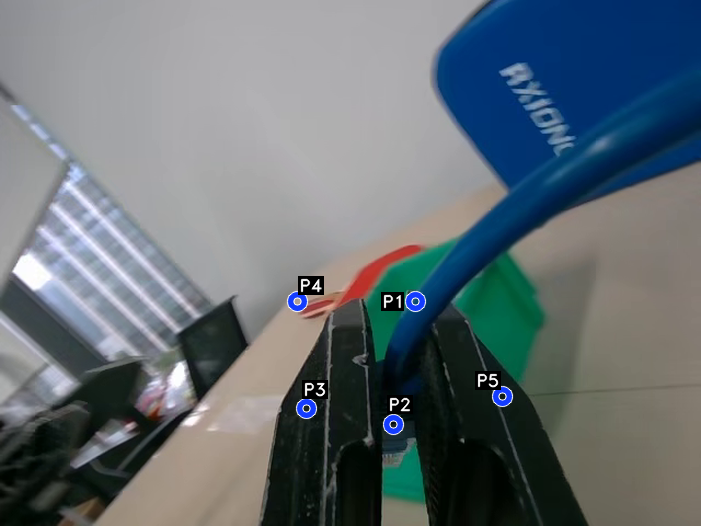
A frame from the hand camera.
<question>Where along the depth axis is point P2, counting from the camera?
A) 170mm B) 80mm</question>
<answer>B)</answer>
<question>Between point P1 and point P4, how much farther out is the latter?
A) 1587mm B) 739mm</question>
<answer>B)</answer>
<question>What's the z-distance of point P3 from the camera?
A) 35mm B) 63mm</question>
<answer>B)</answer>
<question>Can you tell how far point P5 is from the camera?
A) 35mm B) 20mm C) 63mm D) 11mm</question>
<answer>C)</answer>
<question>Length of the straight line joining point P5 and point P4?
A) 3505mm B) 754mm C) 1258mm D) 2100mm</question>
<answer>B)</answer>
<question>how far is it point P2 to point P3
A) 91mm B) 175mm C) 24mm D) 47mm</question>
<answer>C)</answer>
